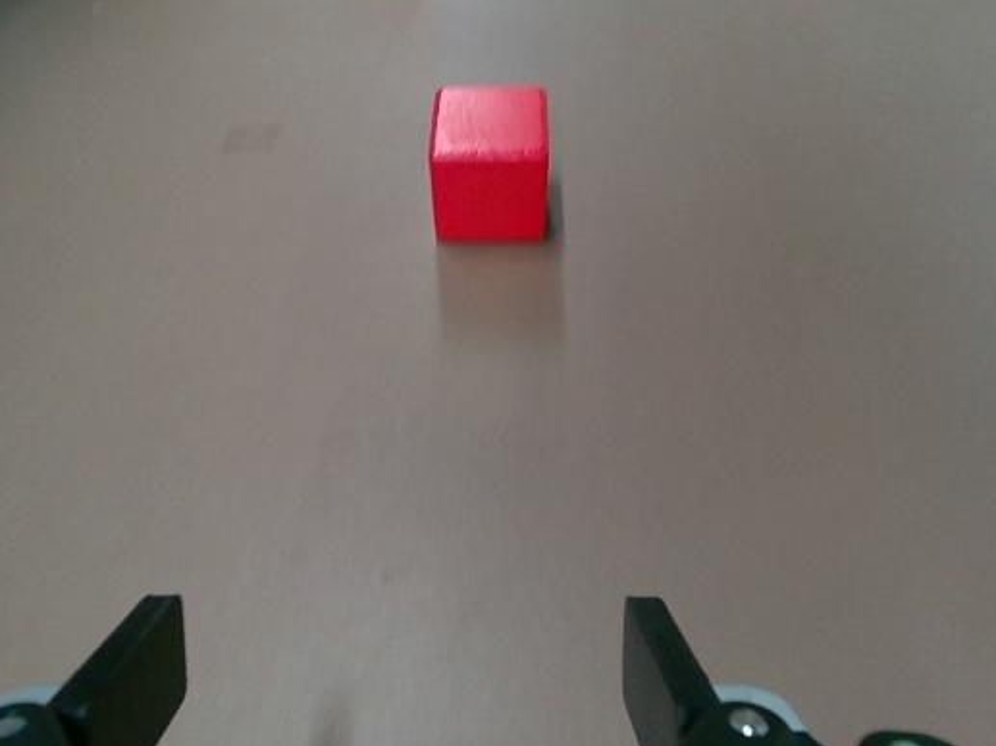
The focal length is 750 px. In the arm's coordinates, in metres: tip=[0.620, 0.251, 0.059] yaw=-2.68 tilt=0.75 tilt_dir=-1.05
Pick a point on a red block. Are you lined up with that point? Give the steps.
Red block: pixel (488, 130)
Where the gripper would land if it went straight down: (432, 682)
Offset right in the picture: about 0.026 m
Offset up in the picture: about 0.200 m
Picture right, in the arm's axes = (cos(yaw), sin(yaw)) = (cos(-2.68), sin(-2.68)) = (-0.895, -0.445)
Picture up, in the arm's axes = (-sin(yaw), cos(yaw)) = (0.445, -0.895)
Move = offset right * picture right + offset up * picture up = 0.026 * (-0.895, -0.445) + 0.200 * (0.445, -0.895) = (0.066, -0.191) m
Goal = tip + move = (0.620, 0.251) + (0.066, -0.191) = (0.686, 0.060) m
Distance to move = sqrt(0.066^2 + (-0.191)^2) = 0.202 m
Lined up (within 0.02 m)? 0.202 >= 0.02, so no
